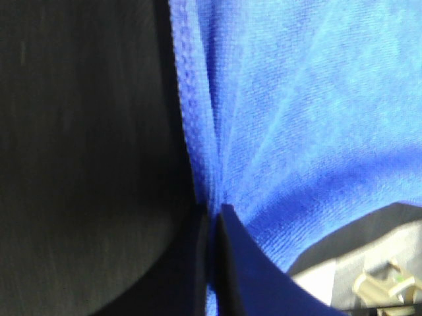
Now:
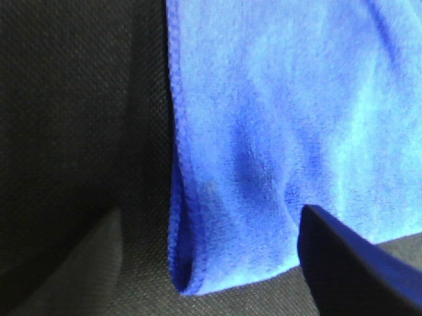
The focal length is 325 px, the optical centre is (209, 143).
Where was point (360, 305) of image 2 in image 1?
on the gripper
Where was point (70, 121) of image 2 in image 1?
out of view
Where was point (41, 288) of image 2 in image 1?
on the gripper
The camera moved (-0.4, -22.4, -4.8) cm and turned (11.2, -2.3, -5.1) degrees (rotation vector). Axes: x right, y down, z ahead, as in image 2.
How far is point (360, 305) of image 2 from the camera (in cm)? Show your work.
Same point in image 1: it moves with the camera, so can't triangulate
Estimated depth ~ 7.9 cm
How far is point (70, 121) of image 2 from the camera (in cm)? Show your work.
Same point in image 1: out of view, so can't triangulate
Estimated depth ~ 10.8 cm
